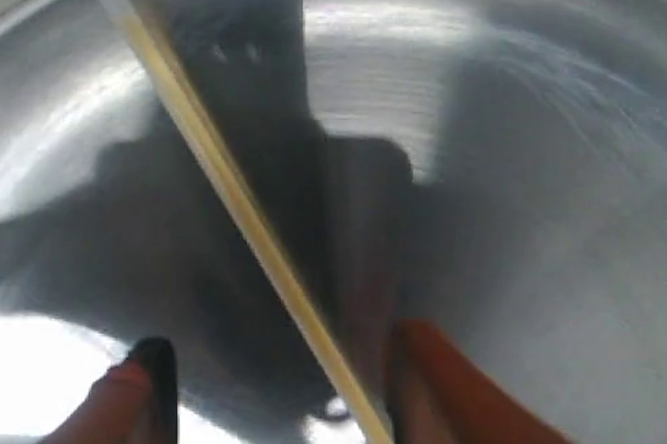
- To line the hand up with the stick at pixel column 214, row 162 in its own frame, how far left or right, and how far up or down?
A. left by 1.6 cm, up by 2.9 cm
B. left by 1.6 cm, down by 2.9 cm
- A
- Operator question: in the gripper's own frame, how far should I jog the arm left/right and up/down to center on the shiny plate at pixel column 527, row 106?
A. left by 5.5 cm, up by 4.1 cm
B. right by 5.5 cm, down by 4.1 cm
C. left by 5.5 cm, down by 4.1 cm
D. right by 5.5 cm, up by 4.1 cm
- D
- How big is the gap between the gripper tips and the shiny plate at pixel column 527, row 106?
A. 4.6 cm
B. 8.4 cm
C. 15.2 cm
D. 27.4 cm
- B
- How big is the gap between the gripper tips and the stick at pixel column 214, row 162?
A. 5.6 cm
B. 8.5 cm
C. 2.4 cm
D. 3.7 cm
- A
